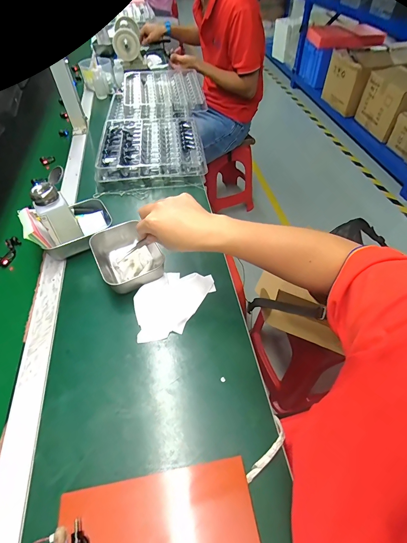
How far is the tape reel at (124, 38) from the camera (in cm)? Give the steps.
Edges: (125, 15), (125, 62)
True span: about 17.3 cm
Apparent span = 62 - 15 = 47 px
Focal length: about 290 px
Depth = focal length * true span / apparent span = 290 * 17.3 / 47 = 106.7 cm
